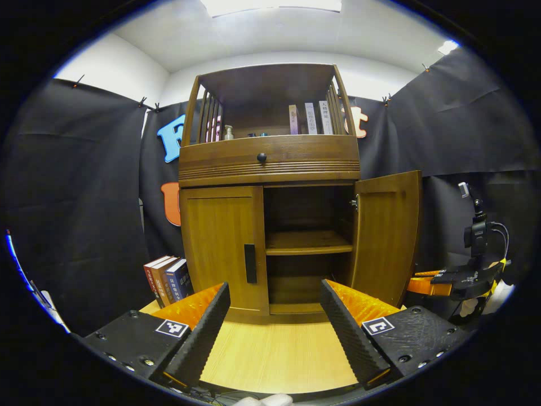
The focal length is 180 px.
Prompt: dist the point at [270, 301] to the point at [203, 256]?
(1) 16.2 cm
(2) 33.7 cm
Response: (2)

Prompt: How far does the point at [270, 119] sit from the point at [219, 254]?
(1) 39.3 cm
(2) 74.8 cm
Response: (2)

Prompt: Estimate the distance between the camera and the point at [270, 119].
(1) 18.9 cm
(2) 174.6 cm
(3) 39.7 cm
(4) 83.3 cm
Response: (4)

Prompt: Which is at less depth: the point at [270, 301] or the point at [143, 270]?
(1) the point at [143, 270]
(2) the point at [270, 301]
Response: (2)

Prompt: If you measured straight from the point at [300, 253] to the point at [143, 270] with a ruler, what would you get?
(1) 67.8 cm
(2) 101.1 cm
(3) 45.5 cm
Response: (2)

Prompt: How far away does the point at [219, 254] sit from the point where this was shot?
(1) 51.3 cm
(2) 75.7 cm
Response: (1)

